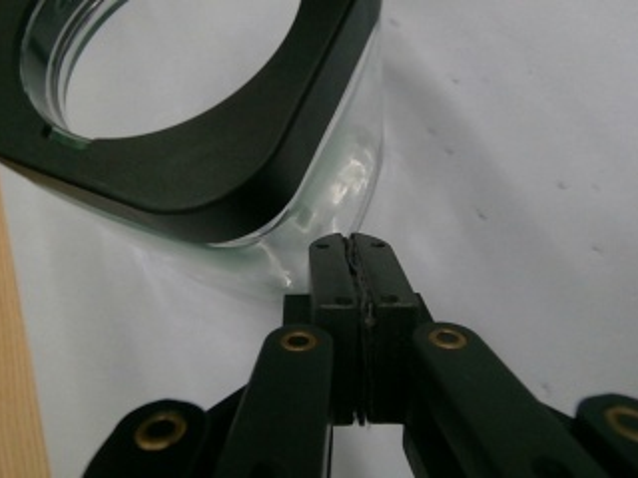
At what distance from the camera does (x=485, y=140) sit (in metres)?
0.15

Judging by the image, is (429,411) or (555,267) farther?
(555,267)

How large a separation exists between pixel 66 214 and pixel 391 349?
0.15m

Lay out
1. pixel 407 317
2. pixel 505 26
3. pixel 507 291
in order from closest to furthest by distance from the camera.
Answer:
pixel 407 317 < pixel 507 291 < pixel 505 26

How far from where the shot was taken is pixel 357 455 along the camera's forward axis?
127 millimetres

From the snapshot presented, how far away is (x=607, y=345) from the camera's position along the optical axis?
127mm

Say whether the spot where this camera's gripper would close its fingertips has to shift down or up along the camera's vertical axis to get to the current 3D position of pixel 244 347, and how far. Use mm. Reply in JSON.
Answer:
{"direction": "down", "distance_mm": 28}

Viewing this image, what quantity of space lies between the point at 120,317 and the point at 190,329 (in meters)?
0.03

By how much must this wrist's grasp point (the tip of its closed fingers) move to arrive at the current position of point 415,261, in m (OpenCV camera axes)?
(0.025, 0.001, 0.029)

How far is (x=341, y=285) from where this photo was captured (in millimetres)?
84

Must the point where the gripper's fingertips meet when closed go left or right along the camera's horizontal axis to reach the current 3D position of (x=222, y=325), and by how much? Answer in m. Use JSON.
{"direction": "left", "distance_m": 0.039}

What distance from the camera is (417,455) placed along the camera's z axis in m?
0.07

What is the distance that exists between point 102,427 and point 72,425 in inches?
0.44

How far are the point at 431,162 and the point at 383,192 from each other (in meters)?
0.02

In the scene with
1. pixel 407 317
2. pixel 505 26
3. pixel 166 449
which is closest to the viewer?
pixel 166 449

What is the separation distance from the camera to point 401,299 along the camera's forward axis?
78mm

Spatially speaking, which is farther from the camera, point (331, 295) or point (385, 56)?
point (385, 56)

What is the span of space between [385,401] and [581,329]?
0.08 metres

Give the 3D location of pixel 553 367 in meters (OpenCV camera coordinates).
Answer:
(0.068, 0.038, 0.128)

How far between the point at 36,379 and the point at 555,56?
8.58 inches

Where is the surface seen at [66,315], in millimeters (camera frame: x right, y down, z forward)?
(-92, 28, 154)

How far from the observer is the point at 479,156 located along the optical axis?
0.15 metres

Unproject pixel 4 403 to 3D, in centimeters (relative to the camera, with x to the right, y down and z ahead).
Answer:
(-11.3, 5.9, 15.2)

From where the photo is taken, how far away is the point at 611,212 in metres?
0.14

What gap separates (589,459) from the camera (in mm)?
47

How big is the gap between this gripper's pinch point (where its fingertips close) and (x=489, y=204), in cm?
6.2

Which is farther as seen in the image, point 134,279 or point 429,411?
point 134,279
